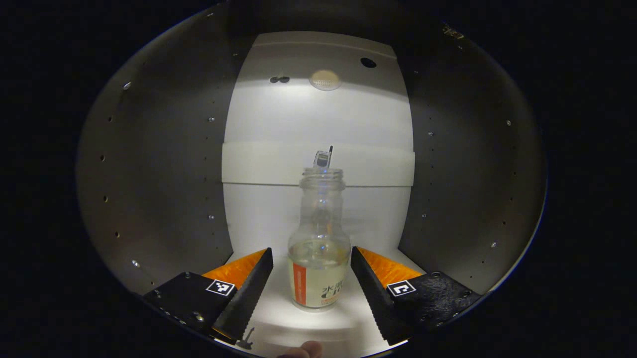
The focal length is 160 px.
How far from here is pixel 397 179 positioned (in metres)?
0.253

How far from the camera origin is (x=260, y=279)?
0.324 feet

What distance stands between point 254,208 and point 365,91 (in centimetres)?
30.4

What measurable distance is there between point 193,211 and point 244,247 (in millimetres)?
141

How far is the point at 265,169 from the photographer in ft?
0.762

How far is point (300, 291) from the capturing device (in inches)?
4.54

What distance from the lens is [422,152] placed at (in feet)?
0.750

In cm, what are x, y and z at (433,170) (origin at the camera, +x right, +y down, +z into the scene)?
(18.4, -1.8, 20.3)

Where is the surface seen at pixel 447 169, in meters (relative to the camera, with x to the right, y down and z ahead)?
(0.187, -0.018, 0.172)

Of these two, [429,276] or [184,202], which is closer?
[429,276]

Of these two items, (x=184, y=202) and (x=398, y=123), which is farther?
(x=398, y=123)

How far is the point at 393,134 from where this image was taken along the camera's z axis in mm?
249

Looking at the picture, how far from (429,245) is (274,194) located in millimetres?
269

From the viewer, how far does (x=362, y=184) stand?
24.9 centimetres

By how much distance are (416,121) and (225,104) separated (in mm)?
339

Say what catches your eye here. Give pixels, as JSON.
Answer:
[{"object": "white cabinet floor", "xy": [318, 323]}]

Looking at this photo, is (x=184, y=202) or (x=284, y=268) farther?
(x=284, y=268)

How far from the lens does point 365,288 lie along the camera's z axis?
0.092 meters
